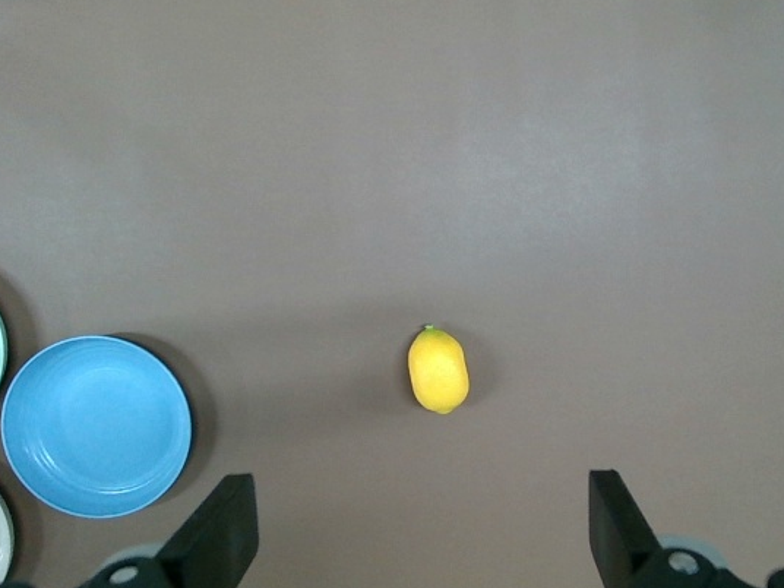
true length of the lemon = 9.2cm.
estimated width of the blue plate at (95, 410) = 19.1cm.
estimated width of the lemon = 5.6cm.
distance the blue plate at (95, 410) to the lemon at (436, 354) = 37.8cm.
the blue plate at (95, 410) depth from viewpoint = 60.4cm.
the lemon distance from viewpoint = 55.8cm.
